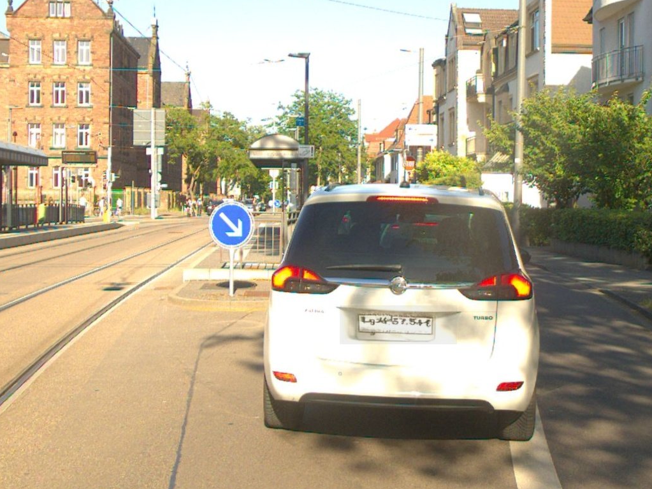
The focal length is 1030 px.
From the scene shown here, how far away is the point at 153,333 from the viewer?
39.2 ft

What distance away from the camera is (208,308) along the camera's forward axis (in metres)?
14.6

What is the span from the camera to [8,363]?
9760 millimetres

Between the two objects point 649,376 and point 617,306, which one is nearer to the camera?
point 649,376

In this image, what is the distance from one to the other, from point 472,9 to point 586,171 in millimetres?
40749

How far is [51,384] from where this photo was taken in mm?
8669

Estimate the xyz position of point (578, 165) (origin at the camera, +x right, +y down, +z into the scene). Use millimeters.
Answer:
(7584, -2266, 30626)

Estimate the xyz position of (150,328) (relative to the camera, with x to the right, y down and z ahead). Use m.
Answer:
(-2.11, 0.96, 12.50)

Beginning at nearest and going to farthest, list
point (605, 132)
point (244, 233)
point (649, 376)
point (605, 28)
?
point (649, 376), point (244, 233), point (605, 132), point (605, 28)

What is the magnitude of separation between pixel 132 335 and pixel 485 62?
56616mm

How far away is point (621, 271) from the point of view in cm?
2283

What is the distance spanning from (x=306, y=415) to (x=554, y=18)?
150ft

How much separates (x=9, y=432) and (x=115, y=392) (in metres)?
1.43

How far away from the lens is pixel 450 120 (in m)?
70.0

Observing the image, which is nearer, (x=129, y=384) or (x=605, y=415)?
(x=605, y=415)

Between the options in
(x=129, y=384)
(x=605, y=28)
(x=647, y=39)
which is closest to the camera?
(x=129, y=384)

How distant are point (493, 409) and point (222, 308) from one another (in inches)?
324

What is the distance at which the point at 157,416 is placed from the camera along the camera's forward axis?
745 cm

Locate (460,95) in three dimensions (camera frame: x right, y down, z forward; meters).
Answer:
(8.75, -9.24, 66.51)

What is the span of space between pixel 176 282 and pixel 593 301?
7430mm

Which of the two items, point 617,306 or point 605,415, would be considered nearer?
point 605,415

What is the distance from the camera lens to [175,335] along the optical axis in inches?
466

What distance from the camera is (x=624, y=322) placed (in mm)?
13793
